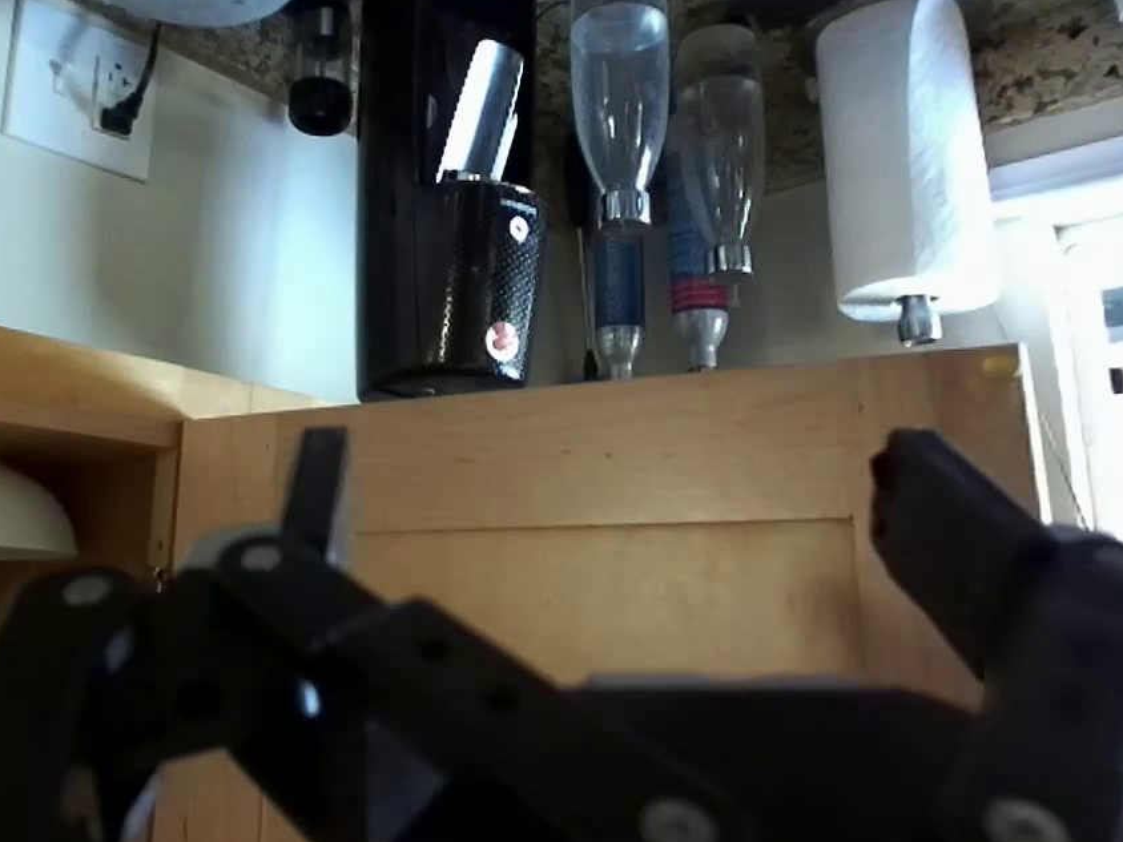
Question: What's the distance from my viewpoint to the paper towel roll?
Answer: Roughly 0.915 metres.

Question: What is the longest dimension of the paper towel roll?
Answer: Roughly 0.286 metres.

